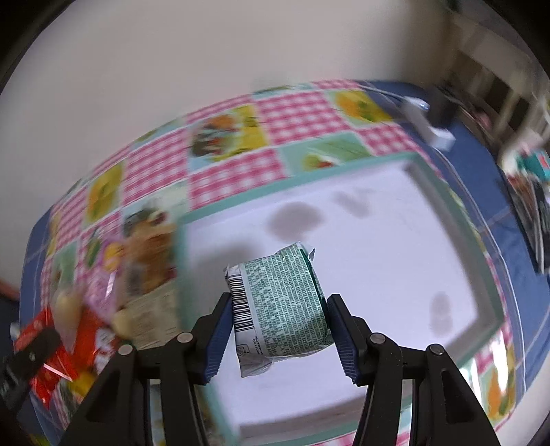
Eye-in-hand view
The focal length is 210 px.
How far is pixel (360, 146) from where the picture was taken, in cm?
=> 25.3
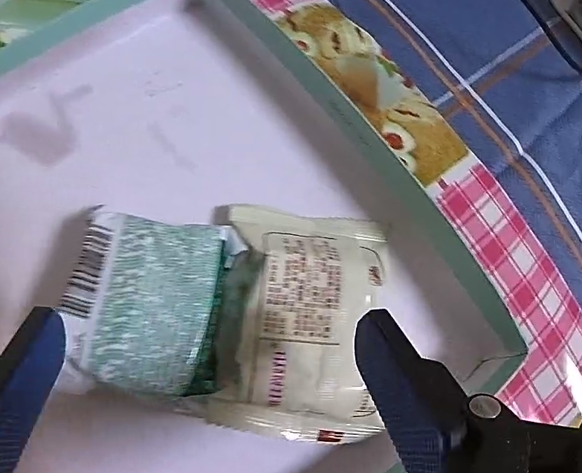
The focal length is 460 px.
How far is pixel (228, 335) from where the picture was taken, in cm?
=> 14.8
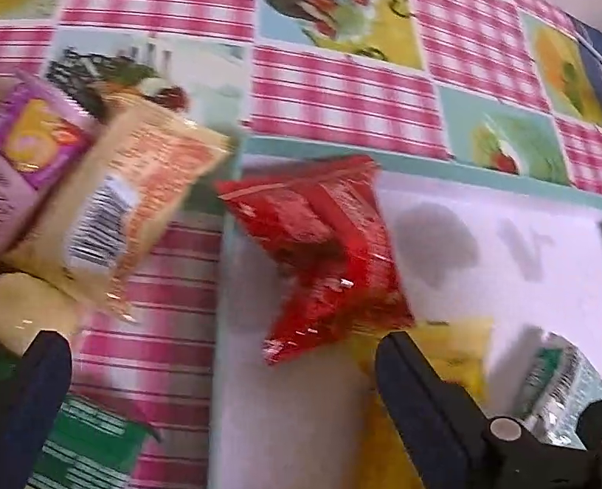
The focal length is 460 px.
How far is pixel (563, 161) from where the picture was taken, in cm?
=> 30.5
